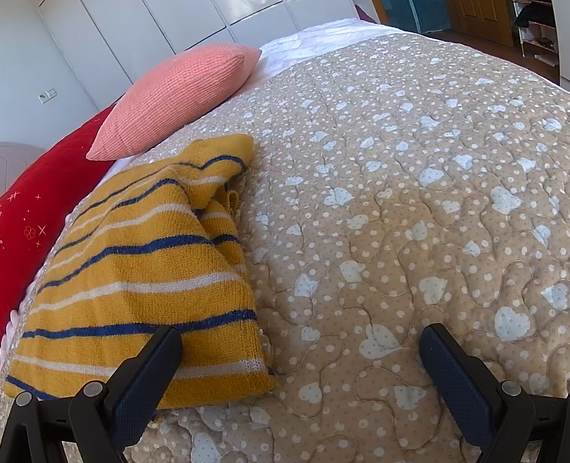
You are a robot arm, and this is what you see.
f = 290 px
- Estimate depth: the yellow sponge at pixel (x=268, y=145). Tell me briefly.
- I can't see the yellow sponge here.
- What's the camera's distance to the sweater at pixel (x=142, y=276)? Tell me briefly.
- Roughly 125 millimetres from the viewpoint.
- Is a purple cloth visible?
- no
